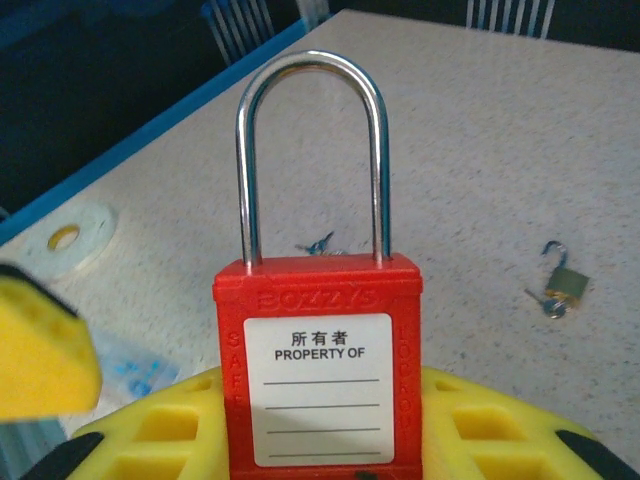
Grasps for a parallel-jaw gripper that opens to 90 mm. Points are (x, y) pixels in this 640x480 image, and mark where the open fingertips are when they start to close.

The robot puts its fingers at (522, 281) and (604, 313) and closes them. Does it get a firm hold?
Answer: Yes

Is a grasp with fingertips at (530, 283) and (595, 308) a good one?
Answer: Yes

